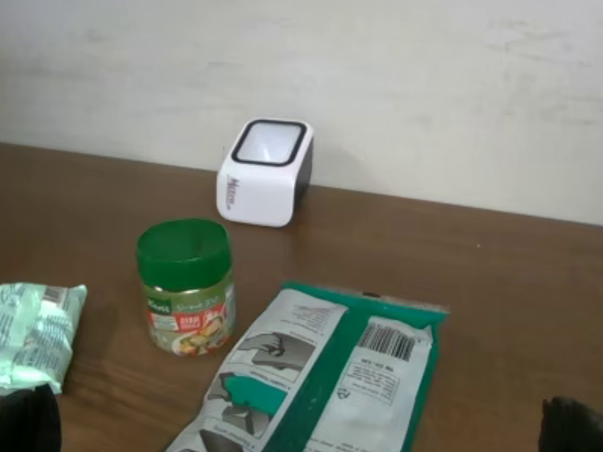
Would the gripper's fingertips stop short of the jar on a forward move of 300 millimeters? (Y/N) Answer: N
To end up at the green package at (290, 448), should the jar be nudged left or right? Answer: right
To get to the green package, what vertical direction in the photo does the jar need to move in? Answer: down
